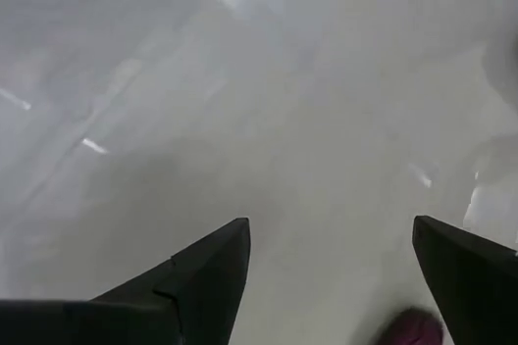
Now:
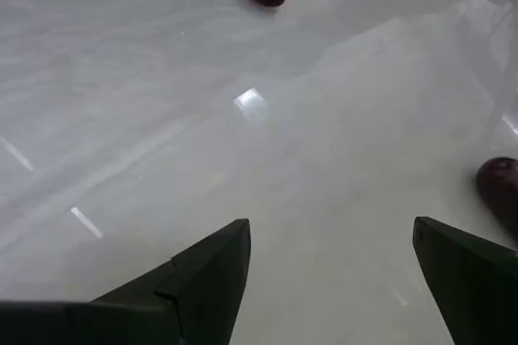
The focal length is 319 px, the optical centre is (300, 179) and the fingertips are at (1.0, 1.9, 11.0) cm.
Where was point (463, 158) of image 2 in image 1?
[516, 18]
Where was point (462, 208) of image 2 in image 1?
[511, 84]
